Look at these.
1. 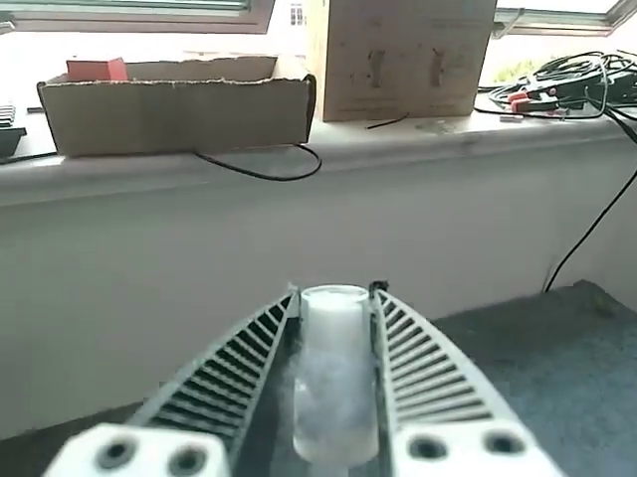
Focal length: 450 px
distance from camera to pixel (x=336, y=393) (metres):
0.125
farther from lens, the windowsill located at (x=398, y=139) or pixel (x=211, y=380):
windowsill located at (x=398, y=139)
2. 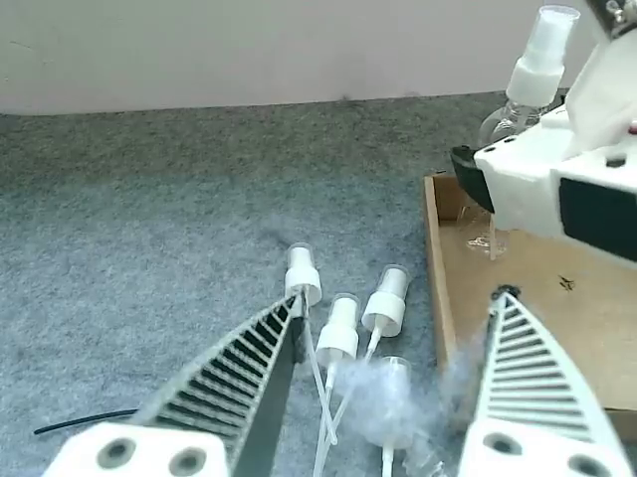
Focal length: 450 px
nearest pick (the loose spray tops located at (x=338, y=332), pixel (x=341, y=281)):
loose spray tops located at (x=338, y=332)
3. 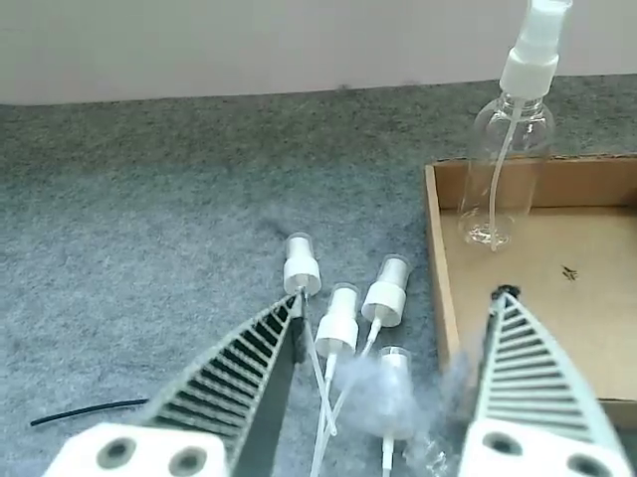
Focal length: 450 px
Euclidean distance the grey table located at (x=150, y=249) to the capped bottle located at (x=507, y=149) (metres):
0.241
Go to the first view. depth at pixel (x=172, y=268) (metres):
0.410
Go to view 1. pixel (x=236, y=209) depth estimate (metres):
0.411
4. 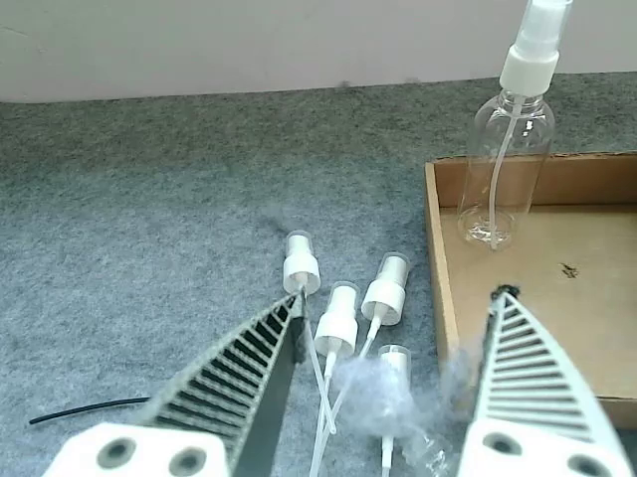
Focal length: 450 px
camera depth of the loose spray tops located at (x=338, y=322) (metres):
0.242
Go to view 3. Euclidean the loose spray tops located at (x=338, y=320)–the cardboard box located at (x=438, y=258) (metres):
0.063
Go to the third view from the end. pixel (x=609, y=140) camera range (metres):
0.166
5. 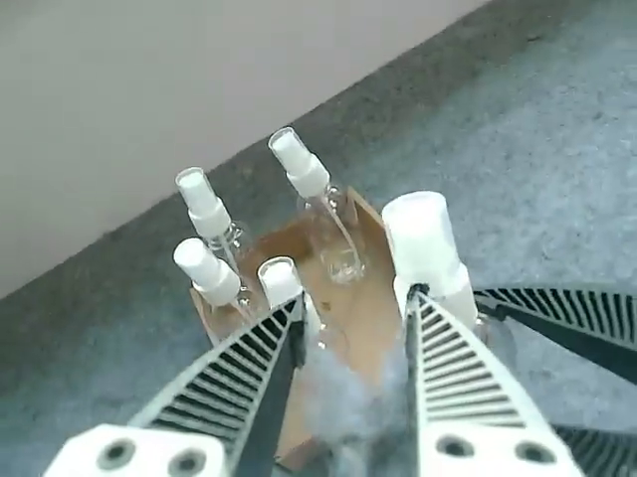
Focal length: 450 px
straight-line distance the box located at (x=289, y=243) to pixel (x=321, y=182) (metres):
0.104
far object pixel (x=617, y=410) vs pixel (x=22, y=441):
pixel (x=22, y=441)
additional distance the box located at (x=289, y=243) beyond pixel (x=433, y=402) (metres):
0.291
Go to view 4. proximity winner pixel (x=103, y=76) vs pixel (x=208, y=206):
pixel (x=208, y=206)
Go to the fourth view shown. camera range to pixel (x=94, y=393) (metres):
0.252
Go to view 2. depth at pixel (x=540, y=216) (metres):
0.182
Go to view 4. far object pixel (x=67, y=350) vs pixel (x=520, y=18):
pixel (x=520, y=18)
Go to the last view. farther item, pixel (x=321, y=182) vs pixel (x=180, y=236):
pixel (x=180, y=236)
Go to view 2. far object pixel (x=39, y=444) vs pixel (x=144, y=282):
pixel (x=144, y=282)
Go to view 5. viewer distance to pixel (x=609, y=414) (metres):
0.268
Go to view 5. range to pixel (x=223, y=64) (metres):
0.430
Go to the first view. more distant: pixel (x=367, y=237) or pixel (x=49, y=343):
pixel (x=367, y=237)
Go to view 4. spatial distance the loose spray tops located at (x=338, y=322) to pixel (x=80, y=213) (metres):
0.236
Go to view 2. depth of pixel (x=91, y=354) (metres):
0.278
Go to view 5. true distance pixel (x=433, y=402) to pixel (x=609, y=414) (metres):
0.247
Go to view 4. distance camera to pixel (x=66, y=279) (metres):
0.309
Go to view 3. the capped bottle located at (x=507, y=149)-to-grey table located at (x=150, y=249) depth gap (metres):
0.086
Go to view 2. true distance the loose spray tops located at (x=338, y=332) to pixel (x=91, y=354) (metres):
0.155
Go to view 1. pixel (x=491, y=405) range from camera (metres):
0.085
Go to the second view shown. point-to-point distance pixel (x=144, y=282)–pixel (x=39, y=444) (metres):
0.111
